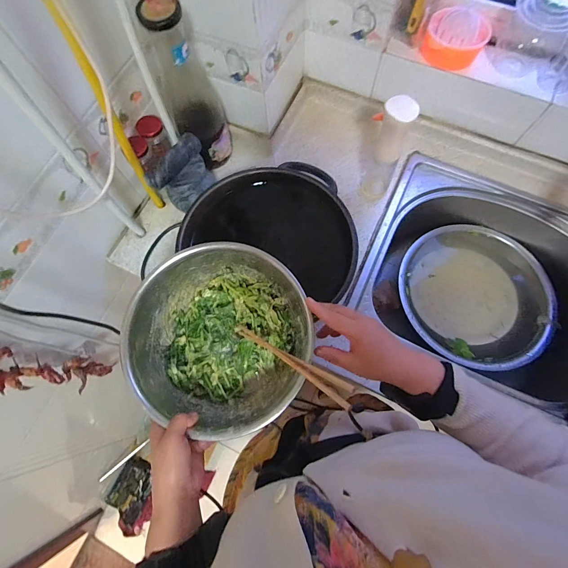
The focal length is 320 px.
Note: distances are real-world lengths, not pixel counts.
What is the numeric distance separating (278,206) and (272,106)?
0.215m

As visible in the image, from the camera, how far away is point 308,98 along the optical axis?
757mm

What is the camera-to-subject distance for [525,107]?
0.630 meters

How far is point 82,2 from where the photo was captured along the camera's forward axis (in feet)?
1.450

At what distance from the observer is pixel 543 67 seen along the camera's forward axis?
0.584 metres

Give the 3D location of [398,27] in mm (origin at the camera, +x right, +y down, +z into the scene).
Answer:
(224, -504, 621)

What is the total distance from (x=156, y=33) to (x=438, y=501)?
0.666m

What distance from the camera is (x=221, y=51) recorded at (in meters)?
0.561

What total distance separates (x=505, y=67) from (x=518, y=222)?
32.3cm

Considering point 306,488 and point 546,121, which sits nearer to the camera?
point 306,488

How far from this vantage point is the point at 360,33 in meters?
0.611

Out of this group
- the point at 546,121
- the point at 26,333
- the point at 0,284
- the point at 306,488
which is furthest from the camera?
the point at 546,121

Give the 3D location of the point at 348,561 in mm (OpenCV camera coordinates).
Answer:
(48, 205, 233)

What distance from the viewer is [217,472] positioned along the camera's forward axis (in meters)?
1.178

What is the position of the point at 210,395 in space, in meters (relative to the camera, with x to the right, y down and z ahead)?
(-0.111, 0.167, 0.476)

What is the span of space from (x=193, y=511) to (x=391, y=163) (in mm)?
613

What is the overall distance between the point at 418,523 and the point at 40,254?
0.621 meters

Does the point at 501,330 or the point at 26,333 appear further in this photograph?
the point at 501,330

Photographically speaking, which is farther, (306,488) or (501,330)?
(501,330)

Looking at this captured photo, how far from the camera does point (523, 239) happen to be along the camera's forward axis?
74.5cm

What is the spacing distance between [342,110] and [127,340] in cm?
69.1

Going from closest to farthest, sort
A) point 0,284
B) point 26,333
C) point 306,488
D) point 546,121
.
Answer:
point 306,488 < point 0,284 < point 26,333 < point 546,121

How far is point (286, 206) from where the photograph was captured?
2.044ft
